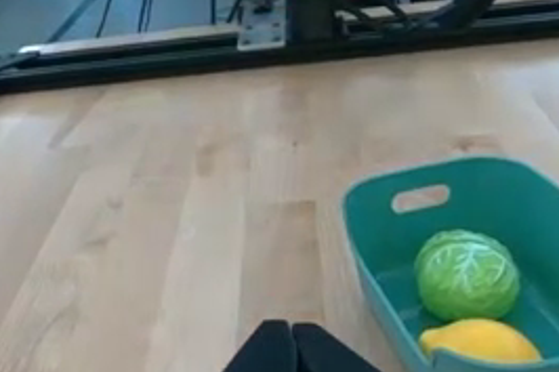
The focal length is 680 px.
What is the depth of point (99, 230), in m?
0.481
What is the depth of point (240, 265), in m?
0.421
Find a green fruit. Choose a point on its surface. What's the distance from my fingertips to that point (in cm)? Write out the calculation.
Where the fingertips would meet: at (297, 359), depth ≈ 11.0 cm
Green fruit: at (465, 263), depth ≈ 32.3 cm
Forward = object depth − fingertip depth = 32.3 − 11.0 = 21.3 cm
Right of the fingertips ≈ 10.0 cm
Down from the fingertips ≈ -0.8 cm
Straight-line distance = √(forward² + right² + down²) = √(21.3² + 10.0² + (-0.8)²) = 23.5 cm
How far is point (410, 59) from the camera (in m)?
0.678
